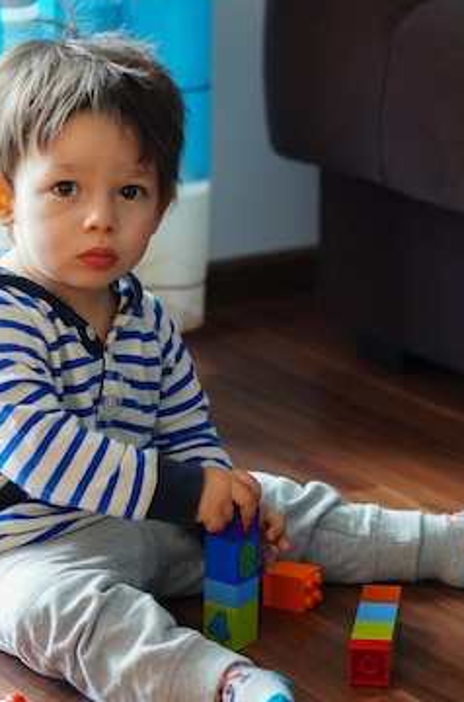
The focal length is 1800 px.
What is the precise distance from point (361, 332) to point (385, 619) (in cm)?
86

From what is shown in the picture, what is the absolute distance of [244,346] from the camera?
2406mm

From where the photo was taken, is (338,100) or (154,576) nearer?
(154,576)

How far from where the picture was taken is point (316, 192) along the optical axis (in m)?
2.69

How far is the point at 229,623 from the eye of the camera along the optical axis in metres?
1.52

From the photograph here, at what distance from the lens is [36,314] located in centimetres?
154

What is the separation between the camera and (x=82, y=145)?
1.51m

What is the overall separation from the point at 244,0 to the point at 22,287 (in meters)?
1.10

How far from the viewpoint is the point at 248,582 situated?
1527 millimetres

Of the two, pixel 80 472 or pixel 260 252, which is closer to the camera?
pixel 80 472

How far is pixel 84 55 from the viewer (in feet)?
5.05

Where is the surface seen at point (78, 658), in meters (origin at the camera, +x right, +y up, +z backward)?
(-0.12, -0.24, -1.41)

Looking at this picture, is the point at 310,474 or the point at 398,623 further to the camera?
the point at 310,474

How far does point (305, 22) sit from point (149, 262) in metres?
0.38

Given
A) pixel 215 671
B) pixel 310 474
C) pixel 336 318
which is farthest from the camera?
pixel 336 318

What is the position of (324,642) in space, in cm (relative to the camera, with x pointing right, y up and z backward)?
(8, -25, -155)

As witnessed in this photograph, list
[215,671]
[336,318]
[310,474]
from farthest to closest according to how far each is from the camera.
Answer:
[336,318]
[310,474]
[215,671]

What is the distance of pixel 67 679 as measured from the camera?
4.77ft

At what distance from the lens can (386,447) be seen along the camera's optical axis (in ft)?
6.70

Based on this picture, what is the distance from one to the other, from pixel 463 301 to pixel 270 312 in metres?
0.49

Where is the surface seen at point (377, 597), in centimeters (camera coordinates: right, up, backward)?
(13, -22, -160)

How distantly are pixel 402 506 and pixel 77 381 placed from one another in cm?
46

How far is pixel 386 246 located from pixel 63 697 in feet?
3.11
